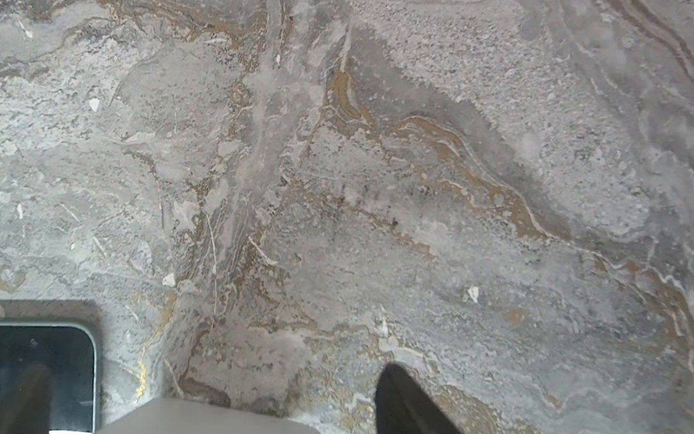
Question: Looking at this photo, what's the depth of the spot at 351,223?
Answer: 22.0 cm.

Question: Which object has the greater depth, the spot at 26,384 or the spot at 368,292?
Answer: The spot at 368,292.

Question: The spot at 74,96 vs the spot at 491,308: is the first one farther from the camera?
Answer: Nope.

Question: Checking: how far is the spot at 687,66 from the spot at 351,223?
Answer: 18.7 cm.

